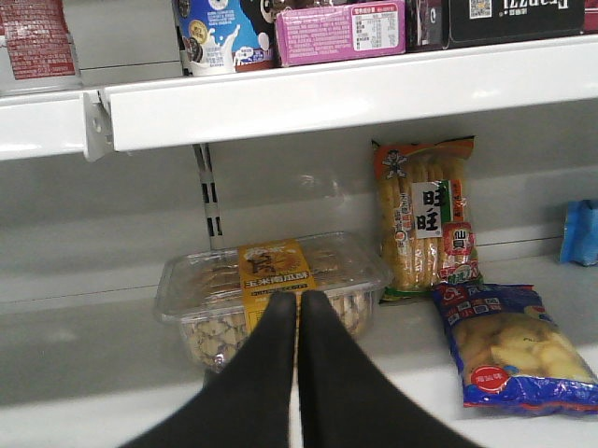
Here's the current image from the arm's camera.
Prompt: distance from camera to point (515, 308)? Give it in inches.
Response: Depth: 18.8 inches.

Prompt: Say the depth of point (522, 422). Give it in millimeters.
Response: 384 millimeters, roughly.

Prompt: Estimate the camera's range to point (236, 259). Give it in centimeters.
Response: The camera is 53.1 centimeters from point (236, 259).

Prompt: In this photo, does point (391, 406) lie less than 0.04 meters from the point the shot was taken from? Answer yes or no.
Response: no

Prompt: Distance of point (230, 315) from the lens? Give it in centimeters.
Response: Estimated at 44.4 centimeters.

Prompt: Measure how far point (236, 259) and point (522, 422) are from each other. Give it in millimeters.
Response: That's roughly 319 millimeters.

